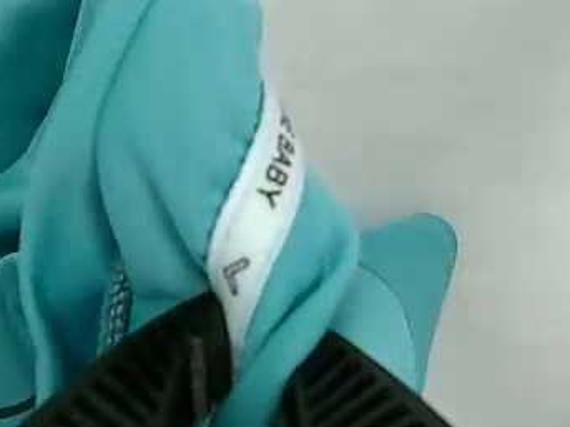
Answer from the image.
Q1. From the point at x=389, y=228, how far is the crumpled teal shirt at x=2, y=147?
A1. 0.11 m

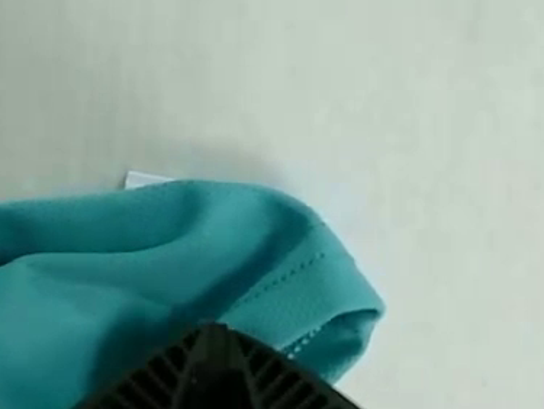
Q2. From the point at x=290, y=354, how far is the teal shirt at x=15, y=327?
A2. 0.06 m

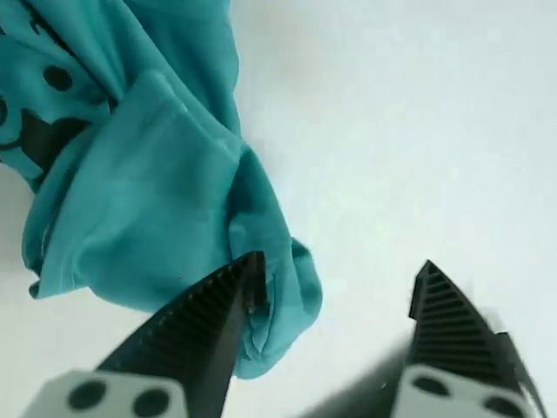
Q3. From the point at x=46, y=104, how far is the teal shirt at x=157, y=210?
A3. 0.06 m

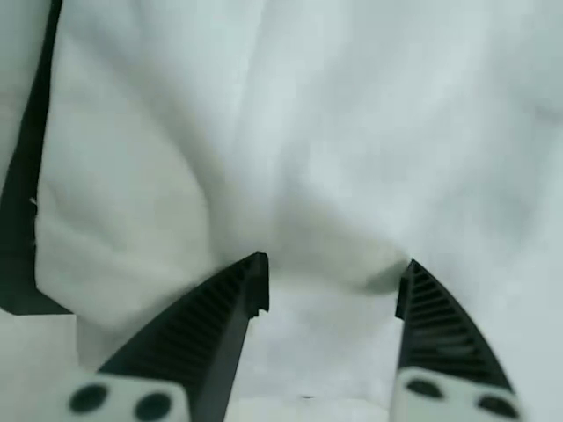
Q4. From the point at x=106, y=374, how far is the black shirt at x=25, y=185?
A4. 0.06 m

